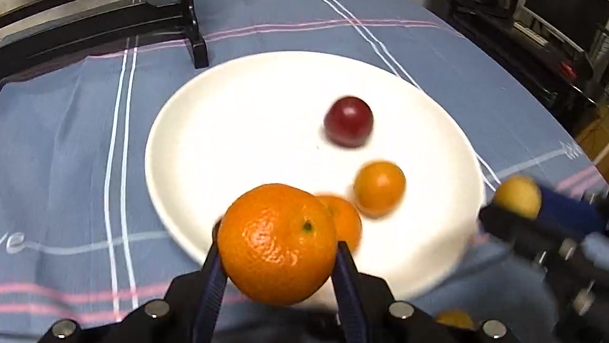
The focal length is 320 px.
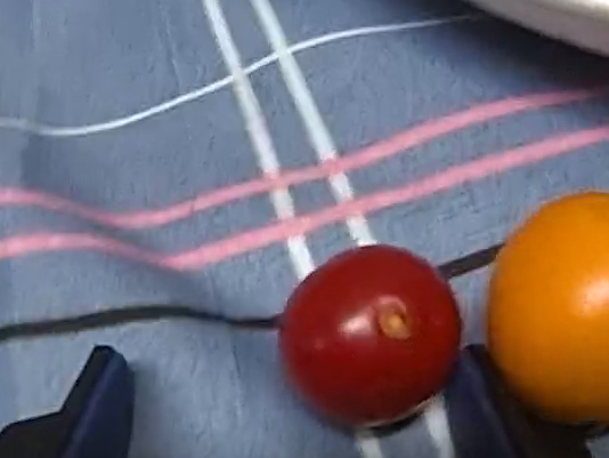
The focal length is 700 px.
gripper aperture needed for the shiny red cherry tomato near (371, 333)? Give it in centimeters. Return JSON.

{"value_cm": 3.0}

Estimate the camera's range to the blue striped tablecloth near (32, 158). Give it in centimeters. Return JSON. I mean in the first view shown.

{"value_cm": 23.5}

